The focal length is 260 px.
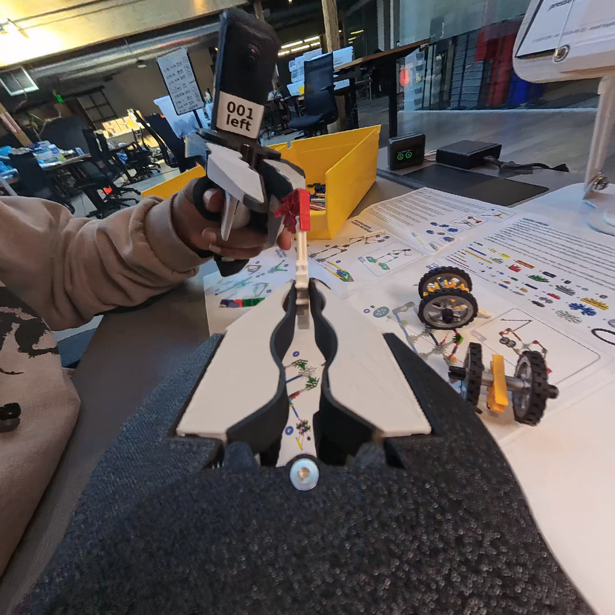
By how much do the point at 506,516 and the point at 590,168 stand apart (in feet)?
1.471

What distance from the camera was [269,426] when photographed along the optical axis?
0.070m

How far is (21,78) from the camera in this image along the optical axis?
4.845 meters

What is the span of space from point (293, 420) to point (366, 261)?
0.226 metres

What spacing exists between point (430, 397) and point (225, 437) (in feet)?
0.181

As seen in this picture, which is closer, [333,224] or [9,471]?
[9,471]

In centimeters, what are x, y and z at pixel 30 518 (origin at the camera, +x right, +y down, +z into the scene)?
(-20.5, 15.6, 19.1)

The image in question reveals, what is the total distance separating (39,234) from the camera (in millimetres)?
296

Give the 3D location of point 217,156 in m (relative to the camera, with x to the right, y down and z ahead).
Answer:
(-0.060, -0.100, 0.171)

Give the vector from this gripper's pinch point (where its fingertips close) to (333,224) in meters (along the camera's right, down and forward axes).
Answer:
(0.040, -0.116, 0.251)

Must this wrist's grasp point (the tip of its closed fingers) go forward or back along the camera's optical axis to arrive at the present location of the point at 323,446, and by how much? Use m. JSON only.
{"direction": "forward", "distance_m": 0.032}

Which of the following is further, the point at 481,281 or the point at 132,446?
the point at 481,281

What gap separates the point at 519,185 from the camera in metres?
0.411

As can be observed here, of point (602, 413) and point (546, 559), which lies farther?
point (602, 413)

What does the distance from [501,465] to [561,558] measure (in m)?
0.132

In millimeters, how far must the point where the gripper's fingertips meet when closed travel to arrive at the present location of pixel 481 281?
216

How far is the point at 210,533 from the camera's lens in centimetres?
4.4

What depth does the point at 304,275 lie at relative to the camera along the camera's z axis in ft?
0.424

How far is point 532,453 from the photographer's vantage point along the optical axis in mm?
155

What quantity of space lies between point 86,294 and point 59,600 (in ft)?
1.270

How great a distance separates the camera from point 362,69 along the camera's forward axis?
2.803 m

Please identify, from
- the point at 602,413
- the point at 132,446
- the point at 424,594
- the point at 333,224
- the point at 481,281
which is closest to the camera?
the point at 424,594

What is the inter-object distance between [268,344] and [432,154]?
27.53 inches

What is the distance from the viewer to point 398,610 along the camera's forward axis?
0.121 ft

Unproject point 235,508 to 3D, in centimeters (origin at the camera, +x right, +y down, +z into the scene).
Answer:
(-1.3, 3.6, 4.7)

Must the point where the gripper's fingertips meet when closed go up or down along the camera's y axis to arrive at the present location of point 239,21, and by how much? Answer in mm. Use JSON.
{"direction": "up", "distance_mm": 195}

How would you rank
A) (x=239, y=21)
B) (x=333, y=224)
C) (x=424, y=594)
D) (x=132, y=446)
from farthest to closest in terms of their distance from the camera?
1. (x=333, y=224)
2. (x=239, y=21)
3. (x=132, y=446)
4. (x=424, y=594)
